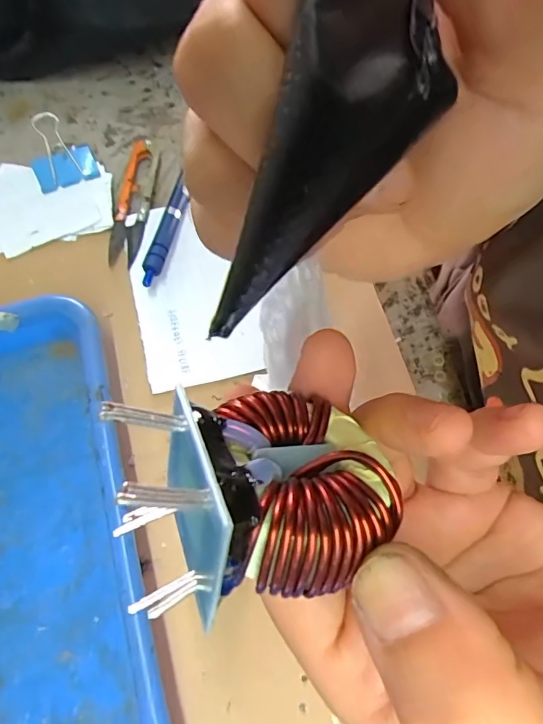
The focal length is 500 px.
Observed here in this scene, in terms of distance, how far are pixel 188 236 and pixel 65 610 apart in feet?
0.76

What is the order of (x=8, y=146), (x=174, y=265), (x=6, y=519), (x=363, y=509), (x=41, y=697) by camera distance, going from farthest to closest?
1. (x=8, y=146)
2. (x=174, y=265)
3. (x=6, y=519)
4. (x=41, y=697)
5. (x=363, y=509)

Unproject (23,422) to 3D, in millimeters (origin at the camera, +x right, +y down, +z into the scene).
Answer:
(-142, 35, 286)

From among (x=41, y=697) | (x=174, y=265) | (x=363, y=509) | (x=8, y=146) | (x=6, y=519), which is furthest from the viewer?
(x=8, y=146)

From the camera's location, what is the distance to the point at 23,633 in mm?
256

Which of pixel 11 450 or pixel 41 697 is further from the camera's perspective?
pixel 11 450

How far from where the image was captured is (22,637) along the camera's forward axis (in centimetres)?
25.5

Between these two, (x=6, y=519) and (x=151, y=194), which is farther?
(x=151, y=194)

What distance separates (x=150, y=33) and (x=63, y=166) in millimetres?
121

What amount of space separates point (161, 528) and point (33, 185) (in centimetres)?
24.3

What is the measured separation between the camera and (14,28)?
364mm

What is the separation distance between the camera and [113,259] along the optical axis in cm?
32.3

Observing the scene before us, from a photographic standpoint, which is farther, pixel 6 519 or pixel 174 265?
pixel 174 265

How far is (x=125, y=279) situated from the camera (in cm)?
32.2

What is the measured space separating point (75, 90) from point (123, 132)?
5.4 cm

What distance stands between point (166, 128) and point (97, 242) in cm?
10.9

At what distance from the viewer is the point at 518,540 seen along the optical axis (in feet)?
0.43

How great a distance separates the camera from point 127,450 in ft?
0.95

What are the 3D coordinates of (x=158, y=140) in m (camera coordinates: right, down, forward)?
(-0.083, -0.163, 0.367)

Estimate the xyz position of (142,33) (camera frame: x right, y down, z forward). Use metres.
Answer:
(-0.094, -0.239, 0.363)

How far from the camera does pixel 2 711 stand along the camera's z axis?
9.69 inches

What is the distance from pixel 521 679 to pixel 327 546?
3.3cm

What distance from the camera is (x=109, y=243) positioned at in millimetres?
328
